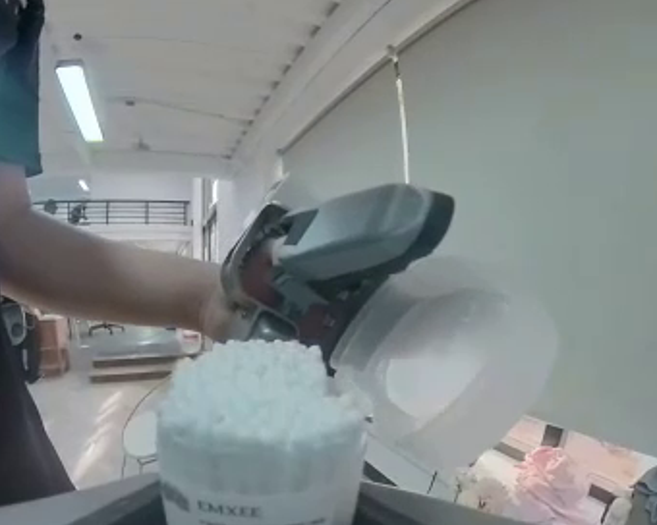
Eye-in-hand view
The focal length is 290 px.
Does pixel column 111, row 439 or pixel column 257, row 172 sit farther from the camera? Pixel column 257, row 172.
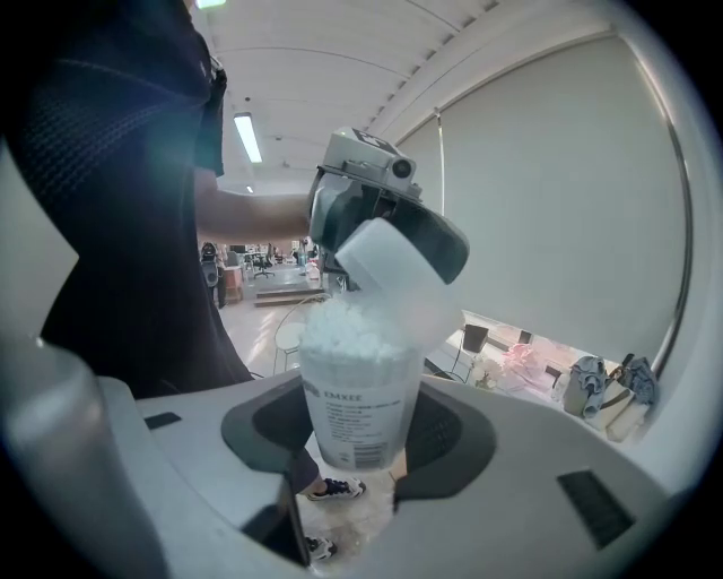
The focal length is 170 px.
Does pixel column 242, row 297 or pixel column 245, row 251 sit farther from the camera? Pixel column 245, row 251.
